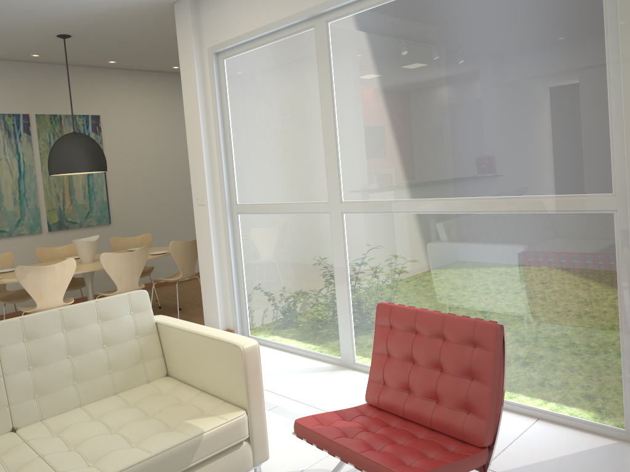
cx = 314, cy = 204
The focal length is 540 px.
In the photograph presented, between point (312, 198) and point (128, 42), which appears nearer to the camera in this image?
point (312, 198)

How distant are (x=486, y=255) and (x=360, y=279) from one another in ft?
3.41

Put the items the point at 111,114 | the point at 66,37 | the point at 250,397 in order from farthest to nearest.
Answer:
1. the point at 111,114
2. the point at 66,37
3. the point at 250,397

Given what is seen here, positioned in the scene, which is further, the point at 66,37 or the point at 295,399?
the point at 66,37

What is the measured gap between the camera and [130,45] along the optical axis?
21.3 ft

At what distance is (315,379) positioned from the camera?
13.0 ft

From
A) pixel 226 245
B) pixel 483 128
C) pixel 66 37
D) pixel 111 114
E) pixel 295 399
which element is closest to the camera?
pixel 483 128

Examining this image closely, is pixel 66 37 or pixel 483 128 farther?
pixel 66 37

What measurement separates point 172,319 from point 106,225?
4930 millimetres

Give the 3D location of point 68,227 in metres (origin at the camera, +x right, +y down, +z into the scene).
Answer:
(-3.24, 0.31, 7.15)

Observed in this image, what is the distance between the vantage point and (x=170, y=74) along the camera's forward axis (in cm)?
827

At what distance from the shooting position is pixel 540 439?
2.88m

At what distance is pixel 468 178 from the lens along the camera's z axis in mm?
3285

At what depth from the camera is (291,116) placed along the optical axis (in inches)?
171

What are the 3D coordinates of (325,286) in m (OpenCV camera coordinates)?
(0.08, 0.65, 4.26)

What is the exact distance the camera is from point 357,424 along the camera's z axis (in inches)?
95.9

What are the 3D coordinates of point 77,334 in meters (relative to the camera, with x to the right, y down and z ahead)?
(-1.21, 0.66, 2.77)

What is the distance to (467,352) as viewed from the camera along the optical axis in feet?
7.69

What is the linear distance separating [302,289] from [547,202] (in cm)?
215

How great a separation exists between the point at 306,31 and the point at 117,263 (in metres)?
2.94

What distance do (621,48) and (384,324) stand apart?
1.74m

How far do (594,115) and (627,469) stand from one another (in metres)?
1.70

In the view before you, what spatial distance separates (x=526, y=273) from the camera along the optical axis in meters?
3.09
